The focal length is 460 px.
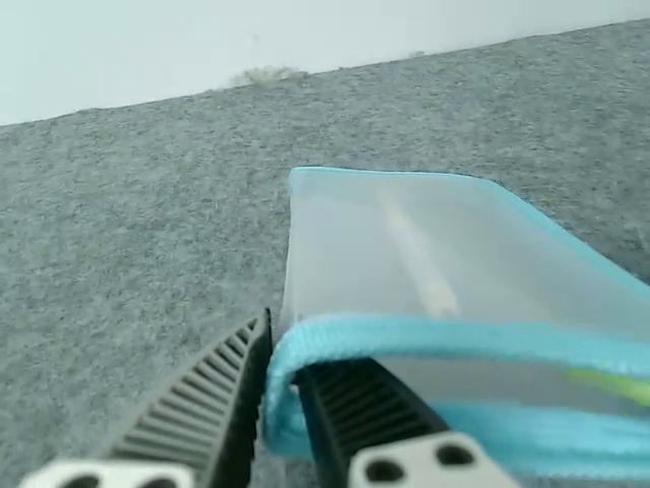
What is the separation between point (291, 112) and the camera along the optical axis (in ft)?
1.275

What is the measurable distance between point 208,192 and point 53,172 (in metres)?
0.129

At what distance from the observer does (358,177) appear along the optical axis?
28.4 centimetres

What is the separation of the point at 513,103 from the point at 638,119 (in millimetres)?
90

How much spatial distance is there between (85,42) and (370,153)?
0.832ft

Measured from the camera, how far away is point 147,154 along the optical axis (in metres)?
0.355

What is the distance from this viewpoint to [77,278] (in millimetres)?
267

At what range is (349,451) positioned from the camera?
0.083m

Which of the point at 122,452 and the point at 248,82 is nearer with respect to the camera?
the point at 122,452

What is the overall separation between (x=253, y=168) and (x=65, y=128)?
7.18 inches

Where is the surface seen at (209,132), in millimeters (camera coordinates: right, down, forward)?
(-92, -92, 373)

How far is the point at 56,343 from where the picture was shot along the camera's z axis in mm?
235

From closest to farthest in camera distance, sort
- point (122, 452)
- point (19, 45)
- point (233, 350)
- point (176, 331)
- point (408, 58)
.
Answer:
point (122, 452) → point (233, 350) → point (176, 331) → point (19, 45) → point (408, 58)

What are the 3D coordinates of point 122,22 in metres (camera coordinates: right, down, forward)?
(-0.164, -0.182, 0.375)

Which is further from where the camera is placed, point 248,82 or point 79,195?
point 248,82

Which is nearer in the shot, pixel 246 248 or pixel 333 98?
pixel 246 248

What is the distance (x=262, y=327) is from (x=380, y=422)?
0.046 meters

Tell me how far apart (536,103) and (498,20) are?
0.130 meters

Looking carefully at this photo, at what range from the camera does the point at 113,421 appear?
20.3 cm

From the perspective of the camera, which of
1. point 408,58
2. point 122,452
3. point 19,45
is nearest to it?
point 122,452

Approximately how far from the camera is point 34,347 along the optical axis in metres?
0.234

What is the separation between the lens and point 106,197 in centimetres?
31.9

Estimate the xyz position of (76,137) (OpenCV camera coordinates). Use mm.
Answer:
(-203, -89, 379)
